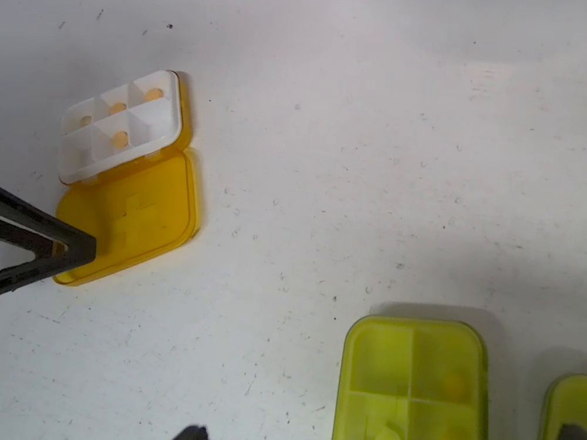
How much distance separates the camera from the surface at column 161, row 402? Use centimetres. 24.4 centimetres
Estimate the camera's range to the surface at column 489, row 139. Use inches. 8.8 inches
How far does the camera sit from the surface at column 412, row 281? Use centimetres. 21.2 centimetres
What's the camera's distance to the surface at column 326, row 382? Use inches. 8.3 inches
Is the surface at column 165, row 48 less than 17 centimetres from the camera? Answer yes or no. no
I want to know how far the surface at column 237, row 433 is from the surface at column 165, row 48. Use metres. 0.286 metres
